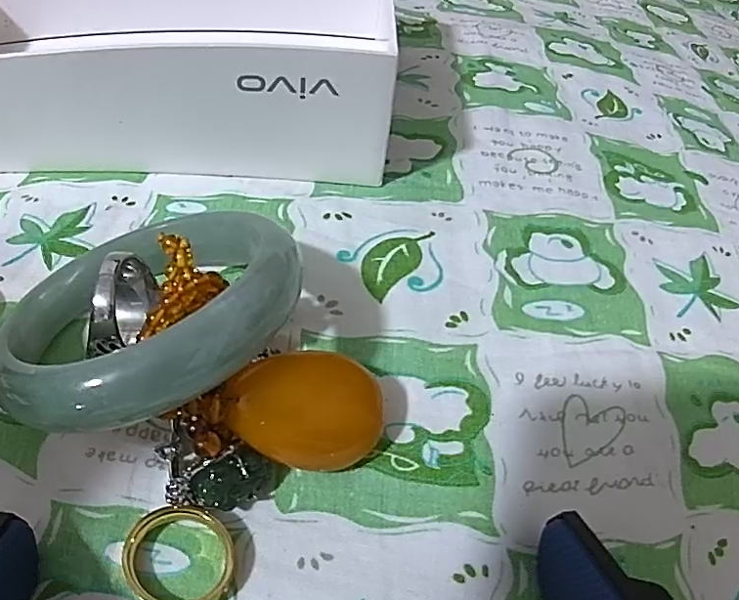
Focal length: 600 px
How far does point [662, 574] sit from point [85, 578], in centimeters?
11.7 cm
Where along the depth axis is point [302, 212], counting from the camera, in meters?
0.166 m
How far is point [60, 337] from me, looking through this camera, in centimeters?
13.0 cm
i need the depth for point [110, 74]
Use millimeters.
145 mm
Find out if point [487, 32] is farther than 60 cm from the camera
no
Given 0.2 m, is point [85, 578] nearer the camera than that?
yes
